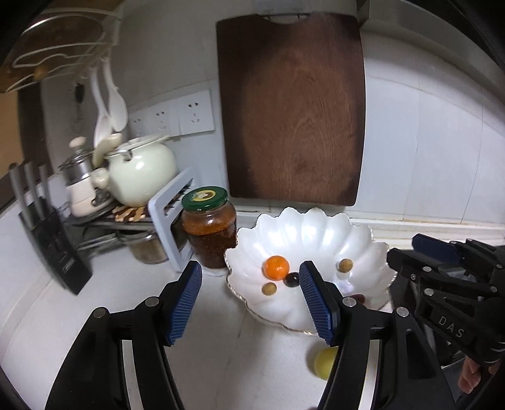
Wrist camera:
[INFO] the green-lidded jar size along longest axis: 15.7 cm
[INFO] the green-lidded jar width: 9.3 cm
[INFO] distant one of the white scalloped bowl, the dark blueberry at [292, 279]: The white scalloped bowl
